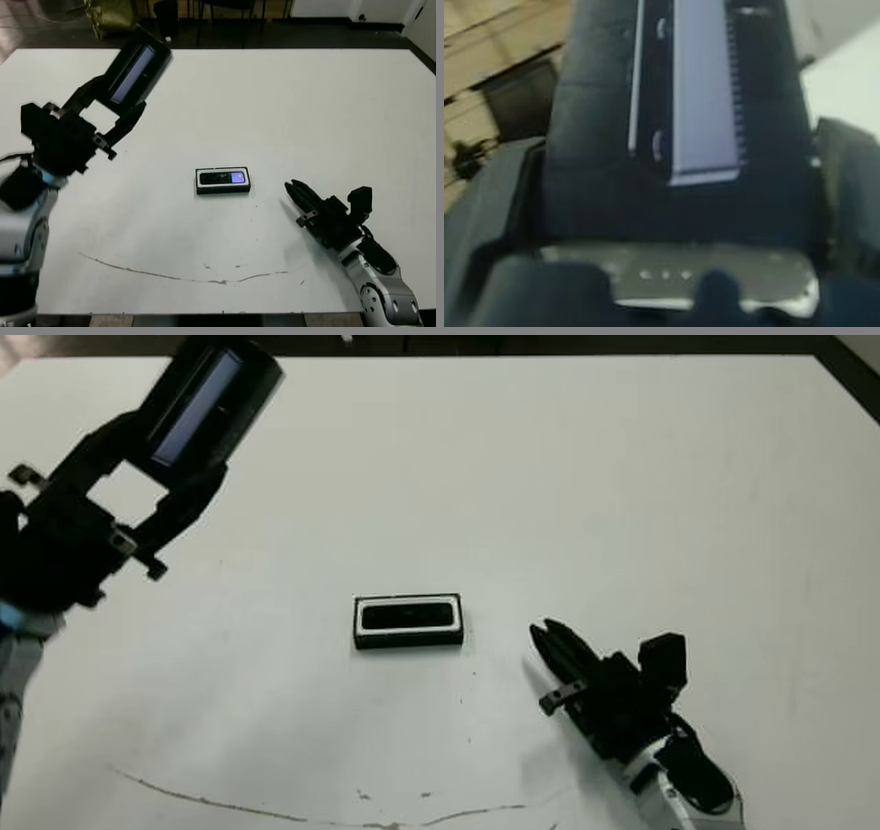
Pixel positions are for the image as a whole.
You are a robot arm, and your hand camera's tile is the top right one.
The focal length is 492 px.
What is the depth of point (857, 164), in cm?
8.9
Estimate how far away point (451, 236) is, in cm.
7.6
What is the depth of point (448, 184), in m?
2.262
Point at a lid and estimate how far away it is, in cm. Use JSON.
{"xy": [682, 54], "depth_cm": 11.0}
